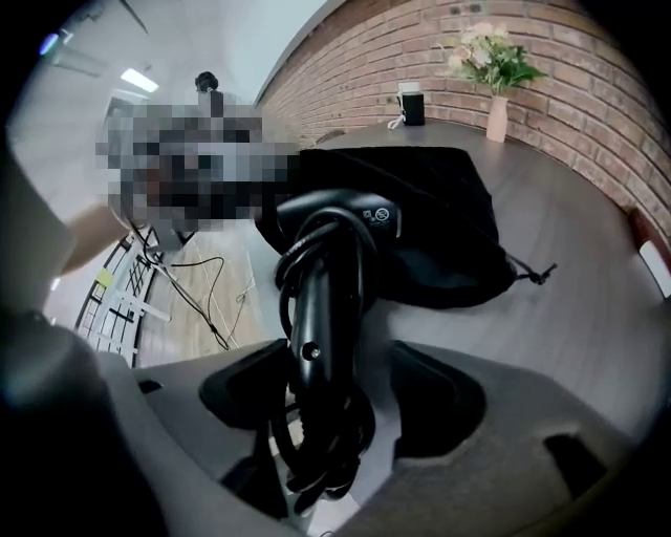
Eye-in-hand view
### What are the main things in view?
Hair dryer, black drawstring bag, vase of flowers, small black box, table, brick wall

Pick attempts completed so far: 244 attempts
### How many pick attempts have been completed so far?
244 attempts

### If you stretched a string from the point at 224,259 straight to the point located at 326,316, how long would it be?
2.08 m

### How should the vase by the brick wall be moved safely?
Grip it gently around its body and keep it upright so it doesn't tip over.

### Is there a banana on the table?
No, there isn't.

